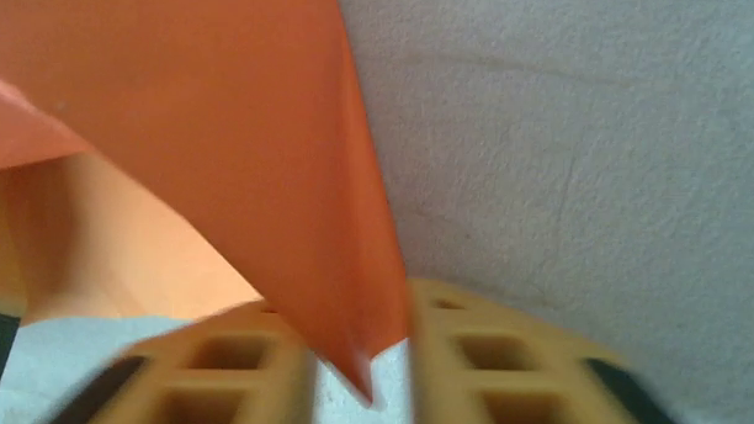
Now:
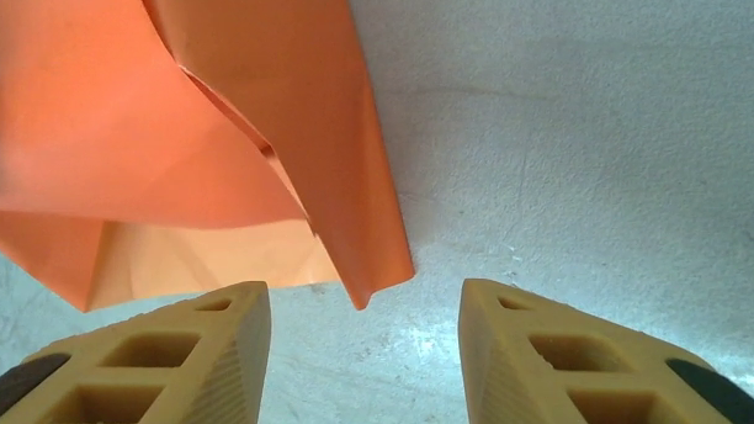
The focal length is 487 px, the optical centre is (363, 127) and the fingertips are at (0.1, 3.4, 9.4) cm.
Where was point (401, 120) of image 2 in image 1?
[379, 99]
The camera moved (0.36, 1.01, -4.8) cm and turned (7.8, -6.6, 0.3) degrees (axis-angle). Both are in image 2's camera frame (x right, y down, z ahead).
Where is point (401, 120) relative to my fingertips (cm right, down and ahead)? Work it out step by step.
Same point in image 1: (379, 99)
Lens distortion: small
With the camera's turn undone = (379, 99) rotated by (-7.8, 6.6, -0.3) degrees = (436, 165)
Shift in y = 165 - 120 = 45 px
Pixels from centre = 165 - 127 = 38 px
Depth = (focal length * move down - pixels from centre * move ahead) / shift = (487 * 1.01 - 38 * (-4.8)) / 45 = (491.87 - (-182.4)) / 45 = 674.27 / 45 = 15.0 cm
Right of the camera = (x - centre x) * depth / focal length = (401 - 363) * 15.0 / 487 = 1.2 cm
Down from the camera = (y - centre y) * depth / focal length = (120 - 127) * 15.0 / 487 = -0.2 cm
From the fingertips = (right, down, depth) - fingertips = (1.2, -0.2, 15.0) - (0.1, 3.4, 9.4) = (1.1, -3.6, 5.6) cm
Between the fingers? no
